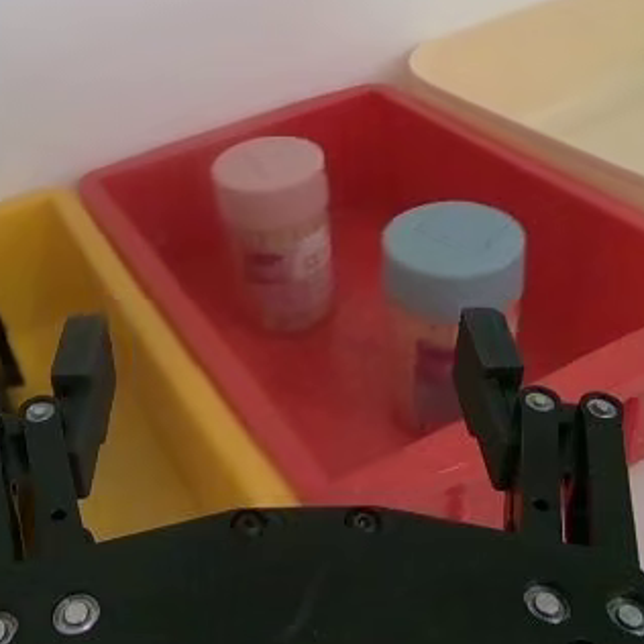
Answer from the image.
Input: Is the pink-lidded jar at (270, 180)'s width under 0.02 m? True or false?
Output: False.
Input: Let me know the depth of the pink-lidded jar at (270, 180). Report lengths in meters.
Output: Depth: 0.349 m.
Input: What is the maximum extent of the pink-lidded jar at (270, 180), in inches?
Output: Around 3.6 in long.
